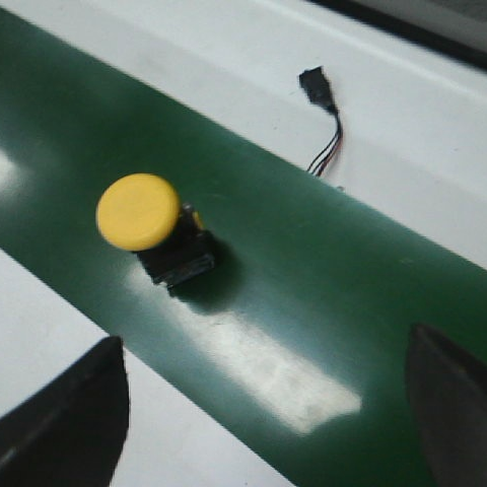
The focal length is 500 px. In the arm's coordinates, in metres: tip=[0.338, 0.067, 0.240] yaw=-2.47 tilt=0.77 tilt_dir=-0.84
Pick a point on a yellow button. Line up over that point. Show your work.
Yellow button: pixel (138, 208)
Where the gripper would land: (288, 413)
Gap right in the image ~ -0.058 m
Gap up in the image ~ 0.074 m
Image right, in the arm's axes = (cos(yaw), sin(yaw)) = (cos(-2.47), sin(-2.47)) = (-0.783, -0.622)
Image up, in the arm's axes = (-sin(yaw), cos(yaw)) = (0.622, -0.783)
Move = gap right * image right + gap up * image up = -0.058 * (-0.783, -0.622) + 0.074 * (0.622, -0.783) = (0.091, -0.022) m
Target = tip + move = (0.338, 0.067) + (0.091, -0.022) = (0.429, 0.045) m
Length of the move = sqrt(0.091**2 + (-0.022)**2) = 0.094 m
Lined up already (within 0.02 m)? 0.094 >= 0.02, so no
